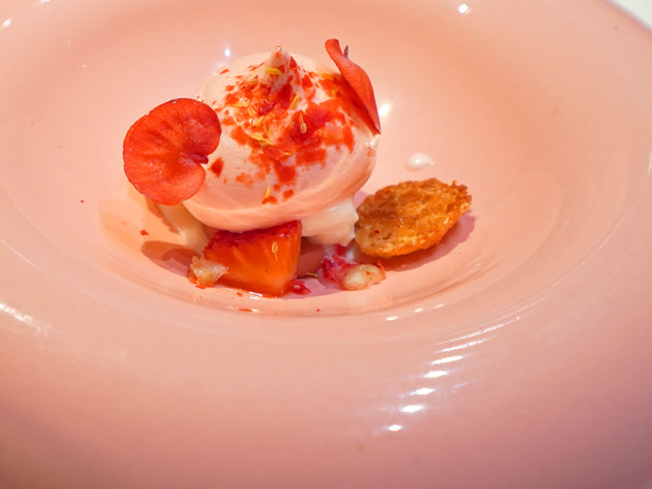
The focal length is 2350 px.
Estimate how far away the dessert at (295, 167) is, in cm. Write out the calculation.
Endpoints: (159, 213), (372, 81)
Real size ~ 5.6 cm
Apparent size = sqrt((372 - 159)**2 + (213 - 81)**2) = 251 px
Depth = focal length * real size / apparent size = 2350 * 5.6 / 251 = 52.4 cm
